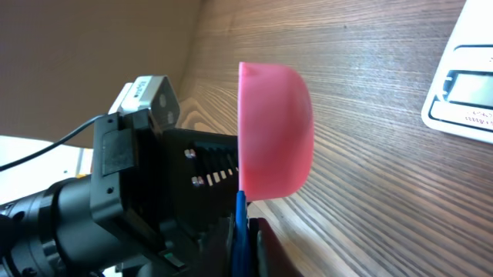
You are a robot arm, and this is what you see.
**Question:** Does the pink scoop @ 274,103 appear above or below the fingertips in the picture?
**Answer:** Above.

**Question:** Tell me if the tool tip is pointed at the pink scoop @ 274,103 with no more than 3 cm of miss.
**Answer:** No.

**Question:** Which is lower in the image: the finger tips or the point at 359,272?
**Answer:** The point at 359,272.

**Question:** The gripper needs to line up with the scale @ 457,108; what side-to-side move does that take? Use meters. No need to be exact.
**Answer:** Right: 0.15 m.

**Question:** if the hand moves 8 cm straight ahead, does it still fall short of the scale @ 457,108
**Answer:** Yes.

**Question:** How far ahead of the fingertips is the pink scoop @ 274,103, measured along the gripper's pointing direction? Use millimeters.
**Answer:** About 37 mm.

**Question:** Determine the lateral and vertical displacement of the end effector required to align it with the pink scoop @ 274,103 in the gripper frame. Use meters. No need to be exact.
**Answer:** Right: 0.01 m and up: 0.04 m.

